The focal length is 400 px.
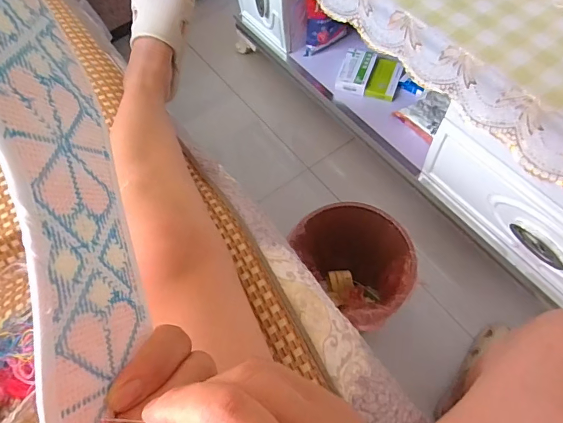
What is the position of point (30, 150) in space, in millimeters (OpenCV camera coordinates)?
(-102, -25, 161)

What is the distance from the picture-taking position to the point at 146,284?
39.8cm

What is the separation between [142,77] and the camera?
662 mm

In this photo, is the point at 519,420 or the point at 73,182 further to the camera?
the point at 519,420

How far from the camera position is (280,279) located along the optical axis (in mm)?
524

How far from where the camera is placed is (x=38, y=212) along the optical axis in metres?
0.15

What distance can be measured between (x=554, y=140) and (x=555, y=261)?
289mm

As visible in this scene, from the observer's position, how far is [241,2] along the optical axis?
123.7 cm

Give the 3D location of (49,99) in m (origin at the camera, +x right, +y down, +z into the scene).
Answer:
(-0.107, -0.052, 0.184)

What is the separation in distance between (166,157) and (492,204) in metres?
0.64

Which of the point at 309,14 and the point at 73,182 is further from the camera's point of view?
the point at 309,14

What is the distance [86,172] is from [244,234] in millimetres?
375

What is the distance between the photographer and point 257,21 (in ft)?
3.92

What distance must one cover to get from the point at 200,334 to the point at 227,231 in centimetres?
18.5

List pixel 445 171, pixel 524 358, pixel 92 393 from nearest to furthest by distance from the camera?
1. pixel 92 393
2. pixel 524 358
3. pixel 445 171

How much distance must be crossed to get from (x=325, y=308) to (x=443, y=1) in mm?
554

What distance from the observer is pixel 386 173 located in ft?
3.75

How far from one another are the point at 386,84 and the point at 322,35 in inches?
9.22

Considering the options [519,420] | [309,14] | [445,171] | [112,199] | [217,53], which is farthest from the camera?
[217,53]

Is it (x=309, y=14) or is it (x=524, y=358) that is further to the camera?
(x=309, y=14)

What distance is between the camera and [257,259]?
21.18 inches

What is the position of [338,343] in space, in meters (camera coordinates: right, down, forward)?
(0.072, 0.165, 0.498)

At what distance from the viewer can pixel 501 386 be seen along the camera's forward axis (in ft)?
1.34
